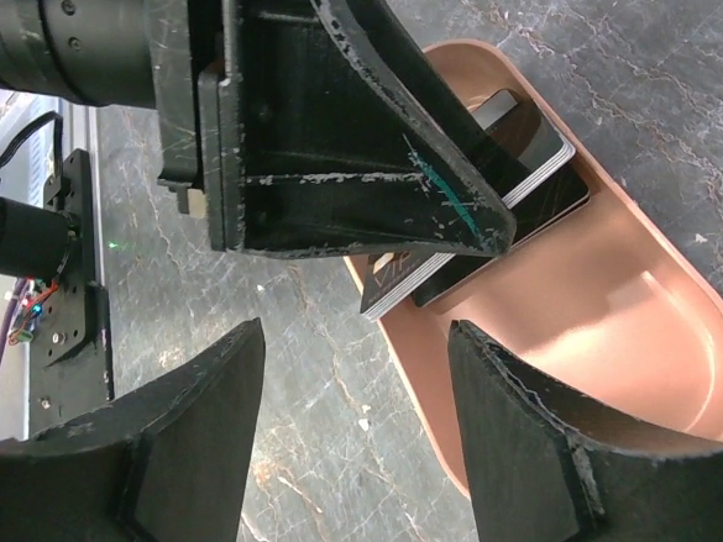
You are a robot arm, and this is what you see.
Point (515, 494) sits 0.086m from the camera.
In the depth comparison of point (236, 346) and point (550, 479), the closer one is point (550, 479).
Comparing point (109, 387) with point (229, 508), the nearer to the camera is point (229, 508).
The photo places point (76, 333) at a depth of 0.425m.
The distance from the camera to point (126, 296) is 0.412m.
